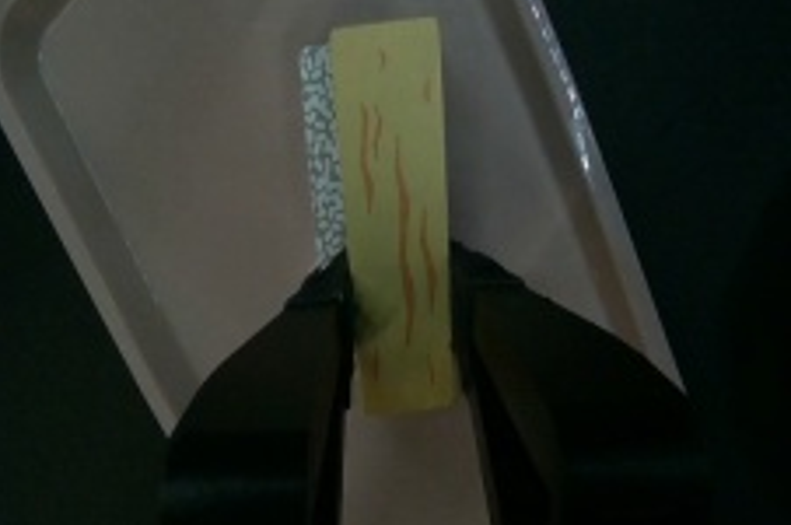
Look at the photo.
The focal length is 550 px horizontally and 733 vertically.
To pick up the egg block, how wide is it across? Tell me briefly. Answer: Around 0.022 m across.
How distant is the rice seen at column 320, row 148 from the egg block seen at column 390, row 190? Tell me briefly. Answer: 0.027 m
Which is nearer to the camera, would you say: the egg block or the pink tray? Answer in a sentence. Answer: The egg block sits closer.
